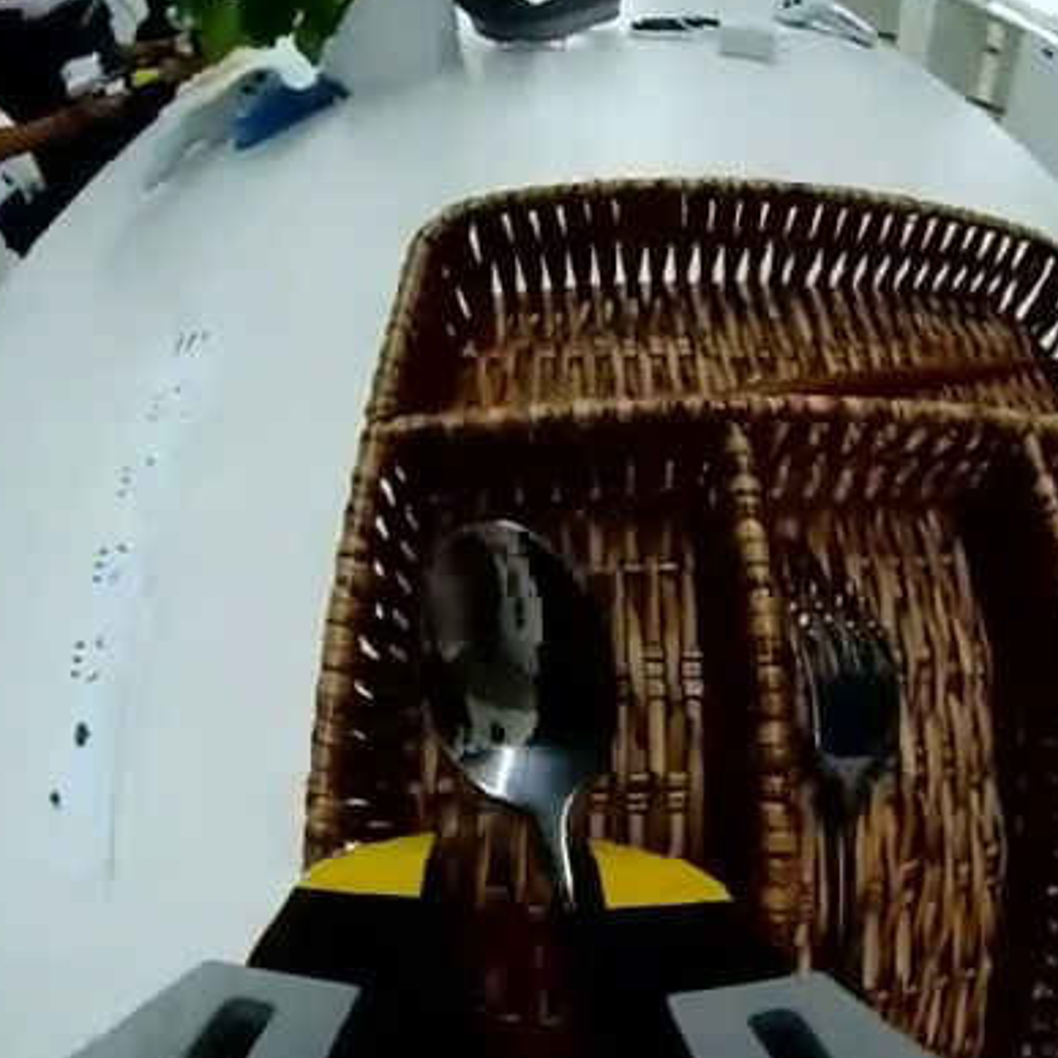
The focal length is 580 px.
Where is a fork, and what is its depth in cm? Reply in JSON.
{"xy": [852, 672], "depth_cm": 11.4}
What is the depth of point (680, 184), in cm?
15.2
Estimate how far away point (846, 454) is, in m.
0.124
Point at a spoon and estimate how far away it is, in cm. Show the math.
Pixel: (519, 644)
Edge pixels: (432, 714), (614, 714)
Span in the image = 614 - 432 = 182 px
Actual span ≈ 3.7 cm
Depth = focal length × actual span / span in the image = 580 × 3.7 / 182 = 11.8 cm
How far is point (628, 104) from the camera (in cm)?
28.7
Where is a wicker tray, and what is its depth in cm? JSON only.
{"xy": [699, 284], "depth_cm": 18.7}
